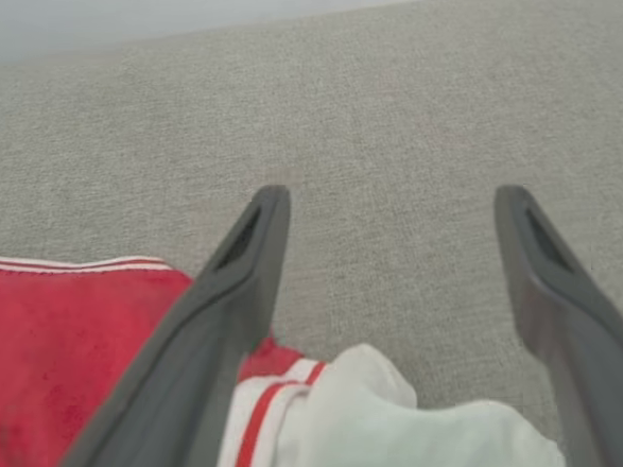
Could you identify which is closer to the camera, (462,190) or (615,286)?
(615,286)

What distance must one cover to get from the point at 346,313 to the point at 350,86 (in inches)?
6.28

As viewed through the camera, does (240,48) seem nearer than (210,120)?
No

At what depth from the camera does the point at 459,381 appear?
193 millimetres

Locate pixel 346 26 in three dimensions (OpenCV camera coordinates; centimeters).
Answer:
(2.6, -15.9, 38.1)

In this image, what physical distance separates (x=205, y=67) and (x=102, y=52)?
0.105 meters

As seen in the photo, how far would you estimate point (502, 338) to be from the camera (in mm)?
200

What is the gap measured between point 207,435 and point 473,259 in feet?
0.564

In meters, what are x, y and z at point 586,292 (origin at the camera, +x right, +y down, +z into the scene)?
(0.042, 0.009, 0.076)

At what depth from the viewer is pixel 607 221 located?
0.226 meters

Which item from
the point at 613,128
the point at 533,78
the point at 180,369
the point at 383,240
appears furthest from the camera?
the point at 533,78

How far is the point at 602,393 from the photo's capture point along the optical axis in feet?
0.213

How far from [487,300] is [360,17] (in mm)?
272

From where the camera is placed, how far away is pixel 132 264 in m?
0.243

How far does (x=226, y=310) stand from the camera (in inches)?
3.28

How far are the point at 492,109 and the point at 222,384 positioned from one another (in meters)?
0.254

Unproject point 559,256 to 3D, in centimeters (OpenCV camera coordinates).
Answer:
(4.2, 0.4, 8.3)

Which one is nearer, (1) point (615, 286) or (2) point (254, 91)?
(1) point (615, 286)

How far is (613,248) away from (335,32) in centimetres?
25.2

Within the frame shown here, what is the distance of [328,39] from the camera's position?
0.366 meters

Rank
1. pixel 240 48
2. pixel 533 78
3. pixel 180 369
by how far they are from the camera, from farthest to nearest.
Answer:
pixel 240 48, pixel 533 78, pixel 180 369

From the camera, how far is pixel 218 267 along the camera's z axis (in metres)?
0.090

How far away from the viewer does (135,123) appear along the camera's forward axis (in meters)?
0.319
